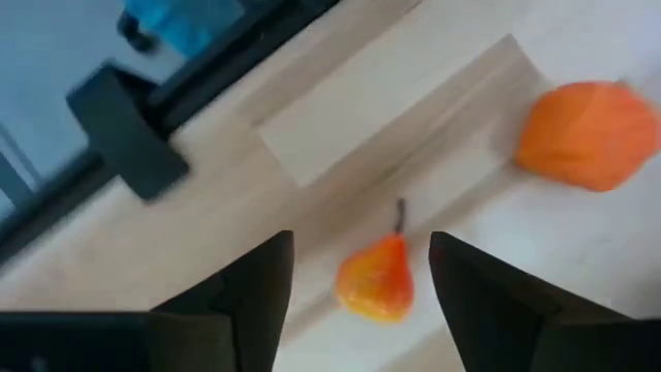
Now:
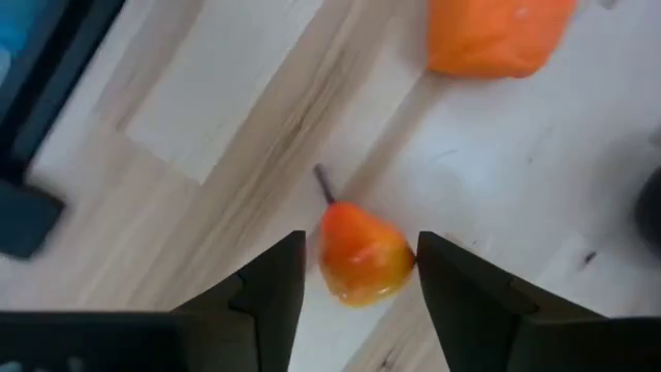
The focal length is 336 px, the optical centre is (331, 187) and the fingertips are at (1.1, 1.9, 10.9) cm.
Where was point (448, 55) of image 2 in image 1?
[538, 155]
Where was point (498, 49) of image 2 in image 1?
[582, 164]
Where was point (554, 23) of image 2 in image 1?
[632, 161]
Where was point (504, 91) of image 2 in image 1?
[576, 197]
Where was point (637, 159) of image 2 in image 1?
out of view
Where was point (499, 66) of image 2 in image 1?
[578, 177]
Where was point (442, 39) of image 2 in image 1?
[535, 144]
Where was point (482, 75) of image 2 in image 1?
[561, 179]
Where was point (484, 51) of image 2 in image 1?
[570, 162]
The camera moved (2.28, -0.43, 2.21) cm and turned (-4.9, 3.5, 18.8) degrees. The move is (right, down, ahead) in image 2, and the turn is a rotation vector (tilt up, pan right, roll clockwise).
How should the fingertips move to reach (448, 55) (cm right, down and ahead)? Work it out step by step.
Same point in image 1: (538, 155)
Lens distortion: small
Corrected for the turn = (538, 155) rotated by (4.9, -3.5, -18.8) degrees = (489, 67)
Shift in x = 489 − 448 = 41 px
Pixels from centre = 489 − 331 = 158 px
Depth = (focal length × move right − pixels from centre × move ahead) / shift = (336 × 2.28 − 158 × 2.21) / 41 = (766.08 − 349.18) / 41 = 416.9 / 41 = 10.2 cm
Right of the camera = (x − centre x) × depth / focal length = (448 − 331) × 10.2 / 336 = 3.6 cm
Down from the camera = (y − centre y) × depth / focal length = (55 − 187) × 10.2 / 336 = -4.0 cm
Offset = (right, down, depth) − fingertips = (3.6, -4.0, 10.2) − (1.1, 1.9, 10.9) = (2.5, -5.9, -0.7) cm
Between the fingers? no
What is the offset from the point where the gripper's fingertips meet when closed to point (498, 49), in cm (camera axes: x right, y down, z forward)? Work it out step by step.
Same point in image 1: (582, 164)
Lens distortion: small
Corrected for the turn = (582, 164) rotated by (4.9, -3.5, -18.8) degrees = (532, 62)
Shift in x = 532 − 498 = 34 px
Pixels from centre = 532 − 331 = 201 px
Depth = (focal length × move right − pixels from centre × move ahead) / shift = (336 × 2.28 − 201 × 2.21) / 34 = (766.08 − 444.21) / 34 = 321.87 / 34 = 9.5 cm
Right of the camera = (x − centre x) × depth / focal length = (498 − 331) × 9.5 / 336 = 4.7 cm
Down from the camera = (y − centre y) × depth / focal length = (49 − 187) × 9.5 / 336 = -3.9 cm
Offset = (right, down, depth) − fingertips = (4.7, -3.9, 9.5) − (1.1, 1.9, 10.9) = (3.6, -5.8, -1.4) cm
Between the fingers? no
